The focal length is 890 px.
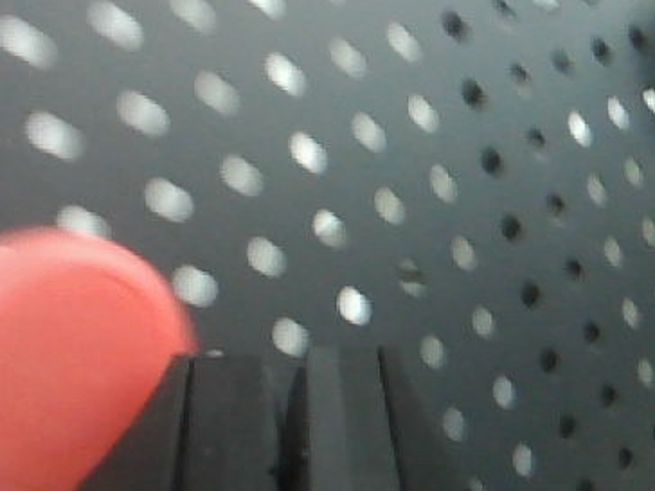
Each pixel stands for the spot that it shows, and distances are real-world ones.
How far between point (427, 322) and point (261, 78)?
6.2cm

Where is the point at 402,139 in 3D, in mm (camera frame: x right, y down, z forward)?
(16, -22, 187)

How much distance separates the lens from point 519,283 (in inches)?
8.11

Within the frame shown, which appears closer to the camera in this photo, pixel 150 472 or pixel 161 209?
pixel 150 472

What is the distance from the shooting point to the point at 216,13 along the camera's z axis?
16.2 centimetres

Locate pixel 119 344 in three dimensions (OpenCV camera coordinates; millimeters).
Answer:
(-30, 15, 131)

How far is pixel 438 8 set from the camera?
195mm

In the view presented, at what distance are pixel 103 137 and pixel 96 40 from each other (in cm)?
1.7

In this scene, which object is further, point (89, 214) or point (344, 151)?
point (344, 151)

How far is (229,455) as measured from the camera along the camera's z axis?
0.091 meters

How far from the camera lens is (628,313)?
23.0 cm

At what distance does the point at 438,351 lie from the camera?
190 millimetres

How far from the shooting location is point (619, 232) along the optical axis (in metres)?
0.228

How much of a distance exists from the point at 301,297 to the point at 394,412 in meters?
0.075

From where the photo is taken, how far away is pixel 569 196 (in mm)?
217

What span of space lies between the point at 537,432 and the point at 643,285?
53mm

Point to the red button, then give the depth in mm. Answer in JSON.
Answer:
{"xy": [35, 369], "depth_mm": 123}

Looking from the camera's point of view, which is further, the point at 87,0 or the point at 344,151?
the point at 344,151
